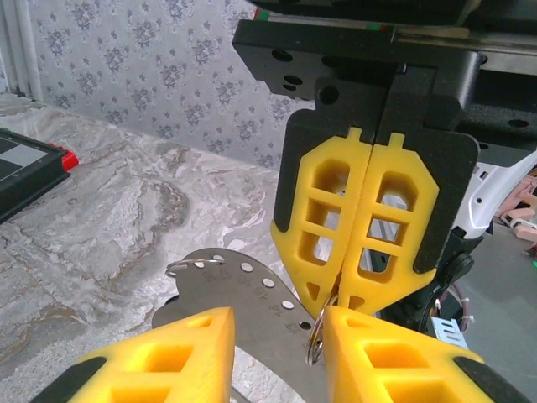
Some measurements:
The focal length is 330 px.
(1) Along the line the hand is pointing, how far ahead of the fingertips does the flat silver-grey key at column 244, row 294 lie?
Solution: 1.8 centimeters.
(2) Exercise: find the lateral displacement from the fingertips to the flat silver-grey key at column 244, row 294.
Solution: Left 1.1 centimeters.
